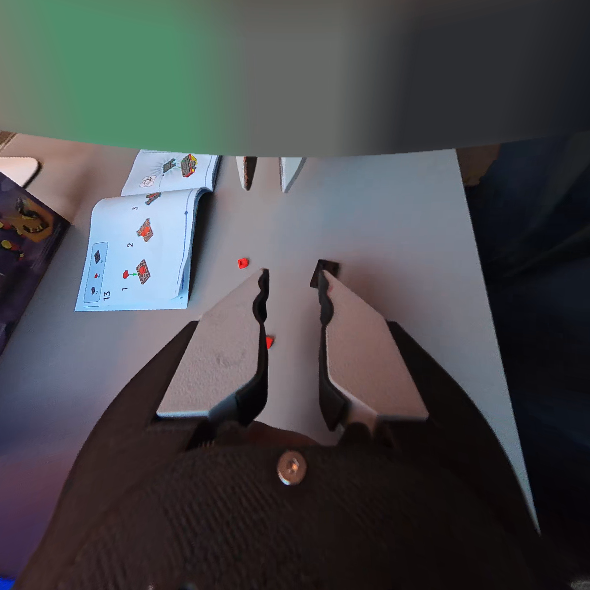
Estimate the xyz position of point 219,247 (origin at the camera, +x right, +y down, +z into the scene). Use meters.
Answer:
(-0.067, -0.043, 0.221)

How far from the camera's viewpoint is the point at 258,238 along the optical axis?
0.717ft

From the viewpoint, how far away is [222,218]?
0.771 feet

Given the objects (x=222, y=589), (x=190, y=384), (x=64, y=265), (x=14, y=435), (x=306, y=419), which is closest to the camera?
(x=222, y=589)

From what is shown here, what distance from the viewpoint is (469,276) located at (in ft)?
0.580

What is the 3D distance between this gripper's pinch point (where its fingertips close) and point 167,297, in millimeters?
113

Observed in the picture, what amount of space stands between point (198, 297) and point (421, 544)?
7.59 inches

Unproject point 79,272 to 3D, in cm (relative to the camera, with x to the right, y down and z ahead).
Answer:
(-20.0, -2.1, 23.0)

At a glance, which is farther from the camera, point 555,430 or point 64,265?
point 64,265

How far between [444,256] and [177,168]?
0.903 ft

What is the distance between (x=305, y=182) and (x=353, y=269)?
0.107 m

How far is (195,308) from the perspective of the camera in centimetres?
19.7

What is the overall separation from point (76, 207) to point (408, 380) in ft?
1.177

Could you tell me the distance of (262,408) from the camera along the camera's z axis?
0.256 feet

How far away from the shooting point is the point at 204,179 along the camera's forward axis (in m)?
0.252

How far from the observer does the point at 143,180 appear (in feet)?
0.881

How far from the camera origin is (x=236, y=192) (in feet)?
0.813

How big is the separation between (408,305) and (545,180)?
15.3 centimetres

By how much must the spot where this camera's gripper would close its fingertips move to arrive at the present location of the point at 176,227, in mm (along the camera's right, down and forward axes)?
(-101, -42, 59)

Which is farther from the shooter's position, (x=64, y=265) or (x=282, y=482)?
(x=64, y=265)

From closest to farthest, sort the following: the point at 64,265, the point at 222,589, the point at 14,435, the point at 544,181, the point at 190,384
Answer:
the point at 222,589
the point at 190,384
the point at 14,435
the point at 544,181
the point at 64,265

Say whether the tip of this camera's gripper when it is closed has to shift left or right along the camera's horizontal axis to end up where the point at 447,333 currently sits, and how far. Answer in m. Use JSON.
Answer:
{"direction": "right", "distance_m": 0.100}

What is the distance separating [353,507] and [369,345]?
4.7 cm

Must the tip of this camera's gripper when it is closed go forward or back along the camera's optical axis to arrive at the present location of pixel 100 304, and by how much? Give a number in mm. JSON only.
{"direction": "forward", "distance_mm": 55}

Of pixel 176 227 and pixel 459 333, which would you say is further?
pixel 176 227

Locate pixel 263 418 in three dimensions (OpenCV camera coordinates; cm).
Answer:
(-2.0, 7.8, 15.6)

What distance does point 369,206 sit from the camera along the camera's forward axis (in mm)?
217
